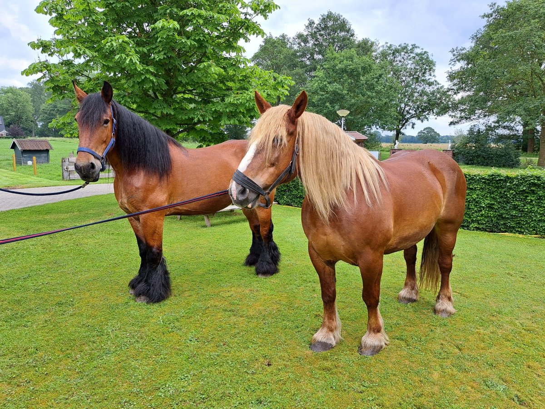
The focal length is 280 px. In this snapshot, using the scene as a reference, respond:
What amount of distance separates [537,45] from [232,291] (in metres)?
29.0

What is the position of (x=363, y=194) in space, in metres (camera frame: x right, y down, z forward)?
(0.68, -0.07, 2.12)

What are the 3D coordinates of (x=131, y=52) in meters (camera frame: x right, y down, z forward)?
(-2.77, -2.98, 5.54)

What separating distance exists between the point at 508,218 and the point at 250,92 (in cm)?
663

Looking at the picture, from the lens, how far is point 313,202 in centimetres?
206

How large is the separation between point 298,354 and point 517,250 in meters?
5.31

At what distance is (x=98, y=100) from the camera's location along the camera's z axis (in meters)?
2.78

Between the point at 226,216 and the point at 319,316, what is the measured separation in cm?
588

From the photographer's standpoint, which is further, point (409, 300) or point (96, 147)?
point (409, 300)

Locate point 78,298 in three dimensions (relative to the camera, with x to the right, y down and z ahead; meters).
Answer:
(-2.41, 1.17, 3.49)

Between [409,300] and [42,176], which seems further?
[42,176]

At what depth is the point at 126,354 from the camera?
8.12 ft

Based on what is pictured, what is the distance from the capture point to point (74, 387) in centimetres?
211

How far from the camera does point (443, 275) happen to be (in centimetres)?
314

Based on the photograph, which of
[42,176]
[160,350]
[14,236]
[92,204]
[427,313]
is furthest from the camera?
[42,176]

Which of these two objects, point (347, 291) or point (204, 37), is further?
point (204, 37)

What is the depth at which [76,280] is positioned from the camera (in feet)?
13.2

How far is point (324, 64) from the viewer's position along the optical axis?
28.8 m

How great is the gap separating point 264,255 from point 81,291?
2464mm

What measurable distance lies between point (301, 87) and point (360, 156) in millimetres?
33527

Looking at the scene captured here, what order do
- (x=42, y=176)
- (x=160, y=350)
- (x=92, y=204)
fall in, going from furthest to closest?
(x=42, y=176), (x=92, y=204), (x=160, y=350)

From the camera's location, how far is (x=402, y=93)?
3450 cm

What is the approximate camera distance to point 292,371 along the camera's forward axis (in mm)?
2275
